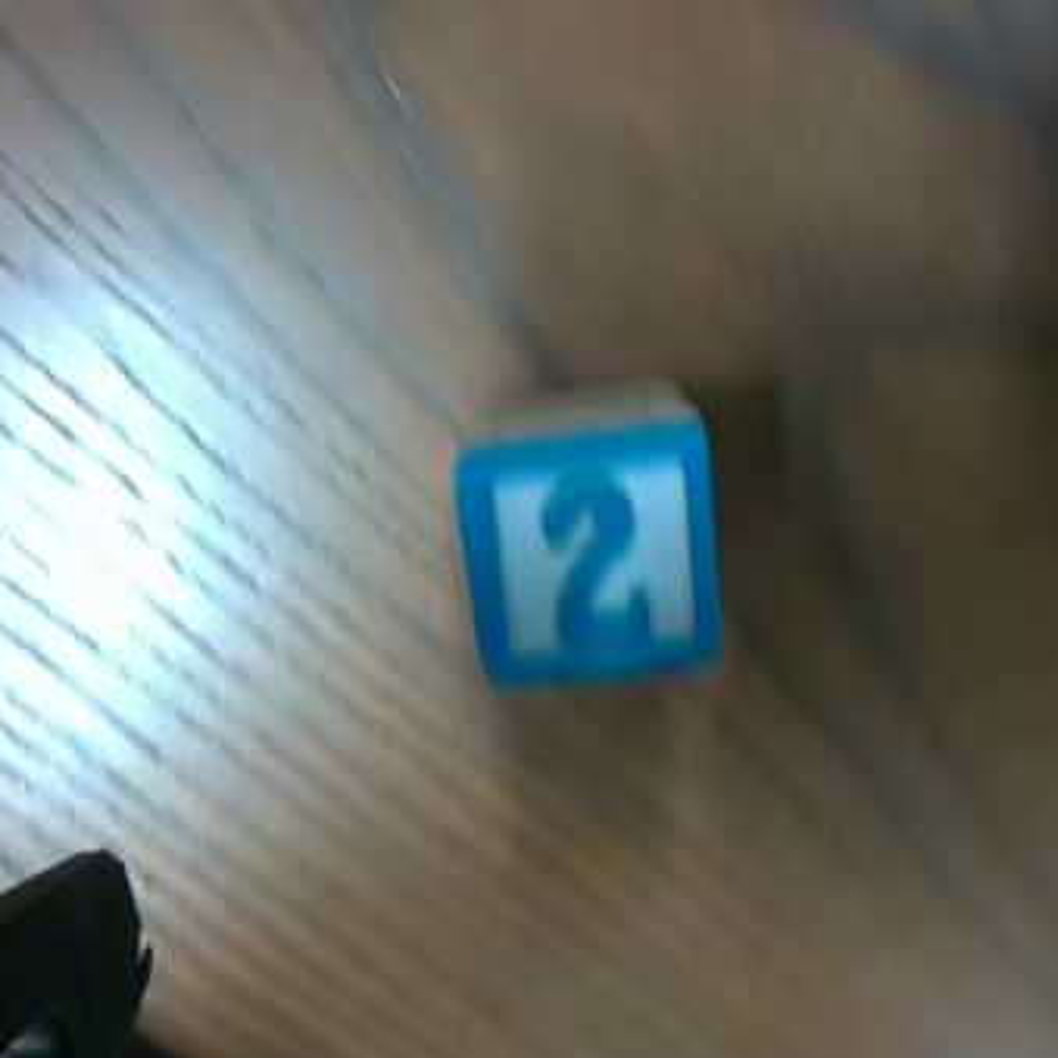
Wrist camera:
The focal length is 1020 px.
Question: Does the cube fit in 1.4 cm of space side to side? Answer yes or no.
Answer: no

